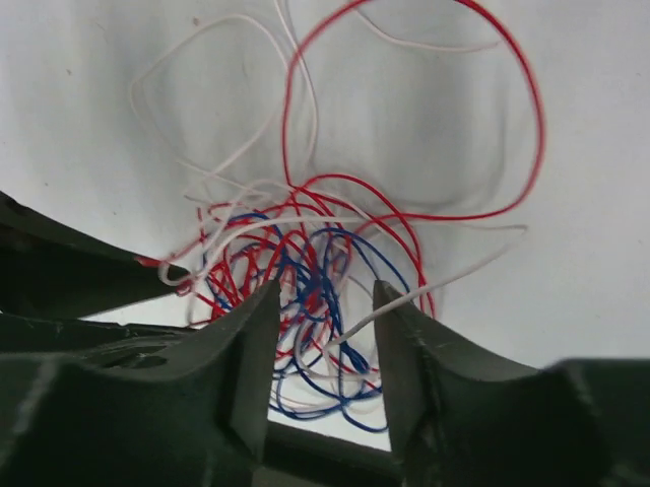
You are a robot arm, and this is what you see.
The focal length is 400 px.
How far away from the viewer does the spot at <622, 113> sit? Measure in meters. 0.150
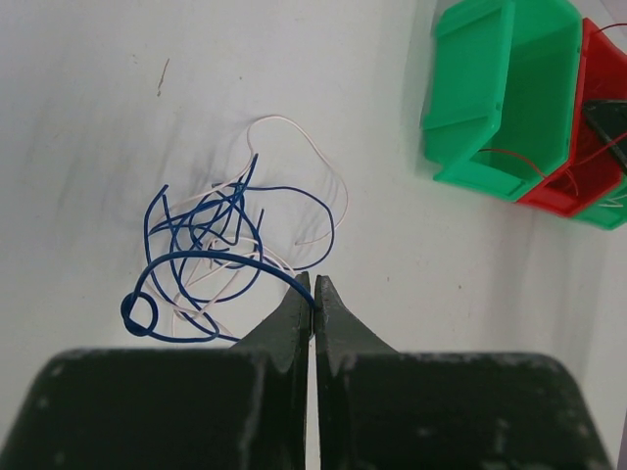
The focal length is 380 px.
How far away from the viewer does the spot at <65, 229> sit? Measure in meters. 0.216
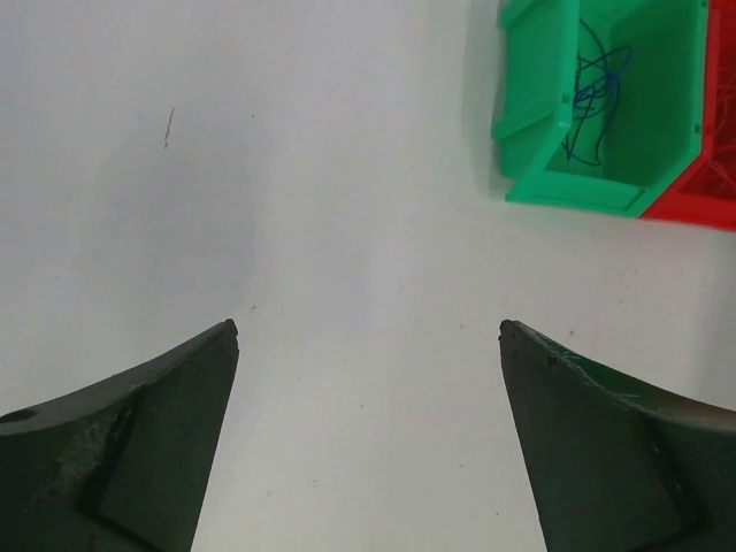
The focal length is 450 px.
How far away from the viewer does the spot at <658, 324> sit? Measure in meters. 0.402
